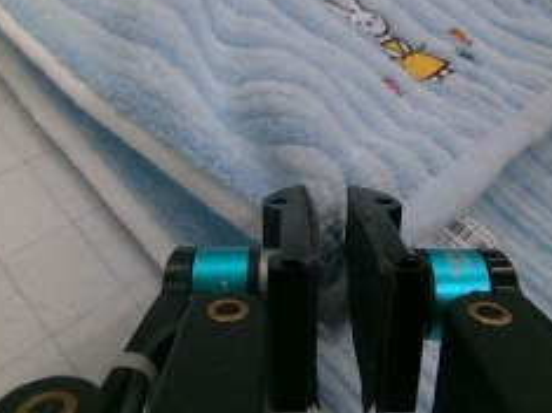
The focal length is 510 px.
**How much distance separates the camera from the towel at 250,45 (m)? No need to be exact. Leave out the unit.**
0.18

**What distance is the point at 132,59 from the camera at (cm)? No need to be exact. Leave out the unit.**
16

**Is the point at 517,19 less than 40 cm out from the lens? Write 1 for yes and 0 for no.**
1

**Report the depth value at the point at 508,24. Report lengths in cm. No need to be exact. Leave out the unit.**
24

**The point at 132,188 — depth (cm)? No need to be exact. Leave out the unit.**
13

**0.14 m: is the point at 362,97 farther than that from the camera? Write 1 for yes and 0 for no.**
1

